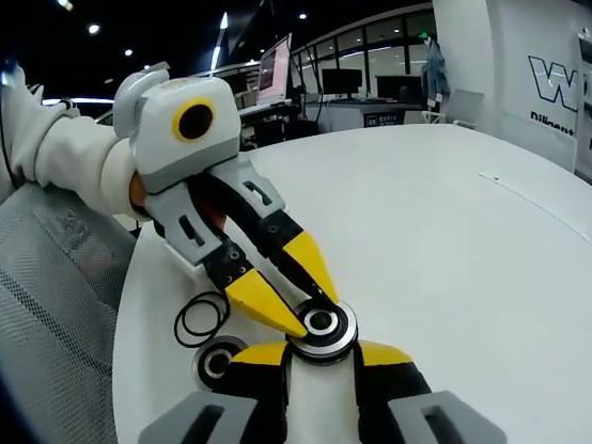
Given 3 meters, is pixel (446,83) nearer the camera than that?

Yep.

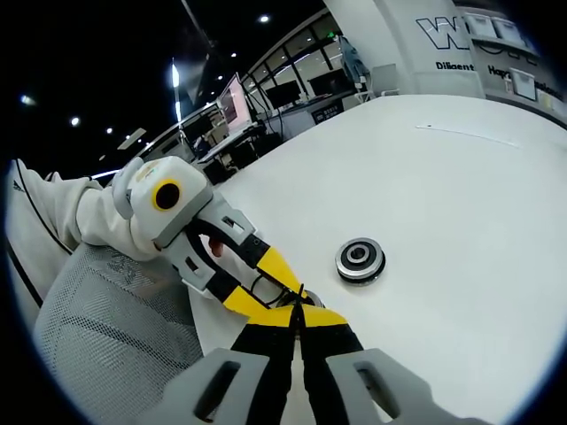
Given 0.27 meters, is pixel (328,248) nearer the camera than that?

Yep.

